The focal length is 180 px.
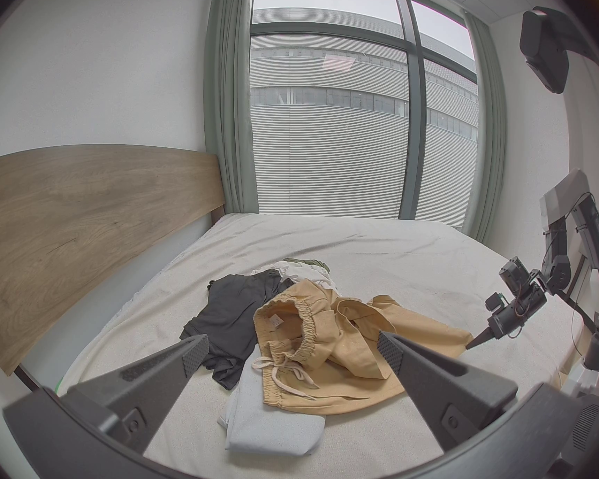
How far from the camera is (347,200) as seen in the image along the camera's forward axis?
1540 mm

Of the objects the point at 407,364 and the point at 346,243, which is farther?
the point at 346,243

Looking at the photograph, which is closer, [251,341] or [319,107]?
[251,341]

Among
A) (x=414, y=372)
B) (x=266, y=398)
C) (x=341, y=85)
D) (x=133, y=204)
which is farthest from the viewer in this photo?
(x=341, y=85)

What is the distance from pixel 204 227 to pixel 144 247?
25.75 inches

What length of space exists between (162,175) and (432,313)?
3.678 feet

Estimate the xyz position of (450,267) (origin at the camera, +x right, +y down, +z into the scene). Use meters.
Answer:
(0.695, 0.122, 0.687)

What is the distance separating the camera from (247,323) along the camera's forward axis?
37.1cm

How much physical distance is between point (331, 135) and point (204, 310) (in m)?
1.494

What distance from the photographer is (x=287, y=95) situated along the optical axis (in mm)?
1231

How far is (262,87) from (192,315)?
64.41 inches

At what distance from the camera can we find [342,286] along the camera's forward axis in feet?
1.883

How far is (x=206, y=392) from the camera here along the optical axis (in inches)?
9.08

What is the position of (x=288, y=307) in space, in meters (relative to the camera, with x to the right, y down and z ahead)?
(-0.020, 0.127, 0.326)

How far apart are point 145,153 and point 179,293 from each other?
0.556 metres

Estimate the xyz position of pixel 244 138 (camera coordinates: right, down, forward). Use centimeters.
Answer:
(-38.2, -72.2, 115.9)

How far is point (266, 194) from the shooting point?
58.29 inches

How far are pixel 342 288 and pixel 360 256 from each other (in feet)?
0.835

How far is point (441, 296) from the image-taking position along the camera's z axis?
0.509m

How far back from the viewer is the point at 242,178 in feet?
4.203

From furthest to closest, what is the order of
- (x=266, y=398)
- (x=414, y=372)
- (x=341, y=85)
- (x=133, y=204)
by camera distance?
(x=341, y=85), (x=133, y=204), (x=266, y=398), (x=414, y=372)

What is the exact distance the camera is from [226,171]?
1.256m

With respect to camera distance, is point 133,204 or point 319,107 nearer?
point 133,204
